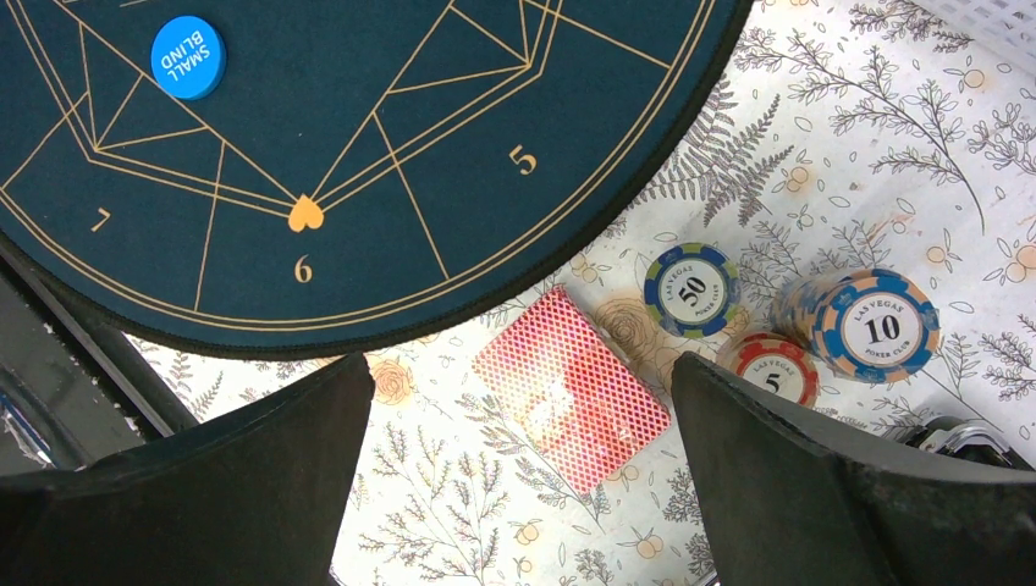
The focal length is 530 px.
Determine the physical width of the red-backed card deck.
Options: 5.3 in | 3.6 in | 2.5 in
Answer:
2.5 in
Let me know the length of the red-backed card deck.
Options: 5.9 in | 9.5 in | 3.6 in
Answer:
3.6 in
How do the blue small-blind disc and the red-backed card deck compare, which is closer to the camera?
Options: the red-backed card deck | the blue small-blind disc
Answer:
the red-backed card deck
